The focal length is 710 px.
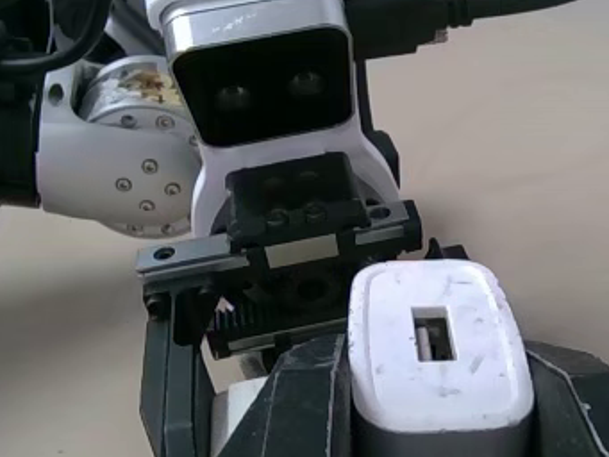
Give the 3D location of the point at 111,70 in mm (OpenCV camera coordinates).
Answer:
(-68, -55, 264)

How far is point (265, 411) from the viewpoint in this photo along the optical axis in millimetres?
74

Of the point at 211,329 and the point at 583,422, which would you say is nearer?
the point at 583,422

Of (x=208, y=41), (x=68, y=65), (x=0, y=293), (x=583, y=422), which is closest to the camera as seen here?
(x=583, y=422)

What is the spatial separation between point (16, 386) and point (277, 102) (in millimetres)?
157

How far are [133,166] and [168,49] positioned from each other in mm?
112

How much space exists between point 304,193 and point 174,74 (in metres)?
0.04

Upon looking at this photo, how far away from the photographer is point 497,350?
0.09 metres

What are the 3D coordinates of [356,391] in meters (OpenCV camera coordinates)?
(0.006, 0.019, 0.082)

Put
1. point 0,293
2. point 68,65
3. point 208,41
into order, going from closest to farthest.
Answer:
1. point 208,41
2. point 68,65
3. point 0,293

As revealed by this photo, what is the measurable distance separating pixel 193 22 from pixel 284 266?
0.06 metres

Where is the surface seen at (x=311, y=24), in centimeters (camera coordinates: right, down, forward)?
(0.2, -4.3, 15.3)

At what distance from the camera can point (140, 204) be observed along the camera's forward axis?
0.27 metres

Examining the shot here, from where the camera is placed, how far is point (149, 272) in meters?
0.17

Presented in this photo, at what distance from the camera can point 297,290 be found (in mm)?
180

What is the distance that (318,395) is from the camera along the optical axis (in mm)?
76

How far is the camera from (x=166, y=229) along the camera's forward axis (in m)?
0.28

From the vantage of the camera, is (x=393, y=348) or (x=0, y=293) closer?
(x=393, y=348)

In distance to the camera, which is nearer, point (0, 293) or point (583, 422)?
point (583, 422)

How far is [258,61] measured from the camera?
6.27 inches

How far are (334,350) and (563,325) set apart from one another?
16.7cm

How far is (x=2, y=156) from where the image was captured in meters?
0.26

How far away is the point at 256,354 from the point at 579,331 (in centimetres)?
10.9
